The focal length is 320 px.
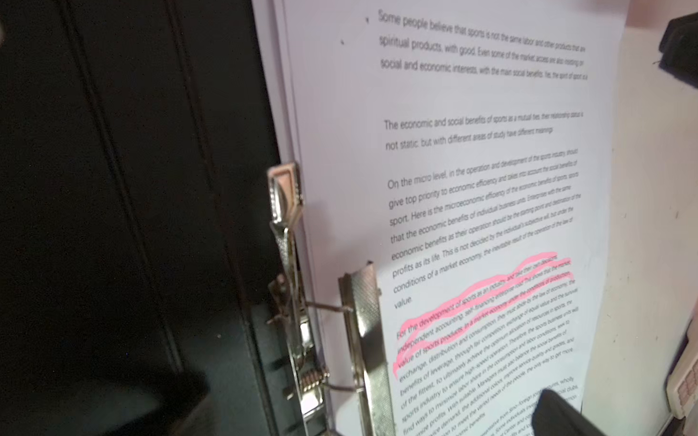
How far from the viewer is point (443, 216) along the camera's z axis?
0.14 m

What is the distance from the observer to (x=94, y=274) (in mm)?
79

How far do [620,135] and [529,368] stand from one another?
6.29 inches

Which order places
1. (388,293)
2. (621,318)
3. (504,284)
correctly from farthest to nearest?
1. (621,318)
2. (504,284)
3. (388,293)

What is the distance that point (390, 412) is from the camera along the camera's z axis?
104mm

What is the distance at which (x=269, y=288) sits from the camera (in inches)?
3.98

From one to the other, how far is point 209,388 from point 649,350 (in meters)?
0.45

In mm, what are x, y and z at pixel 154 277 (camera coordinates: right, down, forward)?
(-50, 15, 86)

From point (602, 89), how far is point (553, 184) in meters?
0.07

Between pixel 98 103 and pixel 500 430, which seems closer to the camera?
pixel 98 103

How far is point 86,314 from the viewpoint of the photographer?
0.261 ft

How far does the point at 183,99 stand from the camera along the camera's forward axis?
84 millimetres

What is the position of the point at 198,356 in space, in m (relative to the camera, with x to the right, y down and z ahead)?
(-0.043, 0.037, 0.094)

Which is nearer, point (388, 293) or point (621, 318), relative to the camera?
point (388, 293)

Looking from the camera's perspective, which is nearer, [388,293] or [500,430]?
[388,293]

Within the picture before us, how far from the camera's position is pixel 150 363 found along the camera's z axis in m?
0.09

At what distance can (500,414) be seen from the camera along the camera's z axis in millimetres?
184

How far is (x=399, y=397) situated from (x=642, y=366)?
356 millimetres

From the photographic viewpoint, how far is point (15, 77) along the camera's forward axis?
0.07 m

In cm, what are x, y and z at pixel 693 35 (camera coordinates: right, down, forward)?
(15.1, -7.4, 13.4)

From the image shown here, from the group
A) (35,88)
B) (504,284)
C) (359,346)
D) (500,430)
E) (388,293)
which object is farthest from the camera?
(500,430)

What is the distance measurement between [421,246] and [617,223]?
20.1cm
